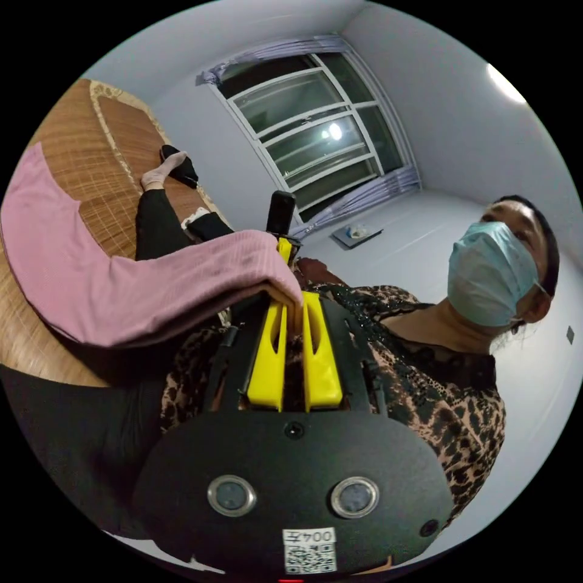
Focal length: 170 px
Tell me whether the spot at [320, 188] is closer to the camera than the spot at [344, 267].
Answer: Nope.
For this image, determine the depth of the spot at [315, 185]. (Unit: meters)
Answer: 2.11 metres.
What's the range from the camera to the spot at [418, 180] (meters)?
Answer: 1.98 metres.
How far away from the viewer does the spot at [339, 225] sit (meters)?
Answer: 2.30 metres.
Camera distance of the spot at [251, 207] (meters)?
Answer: 2.02 metres.
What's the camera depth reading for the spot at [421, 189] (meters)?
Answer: 2.06 metres.
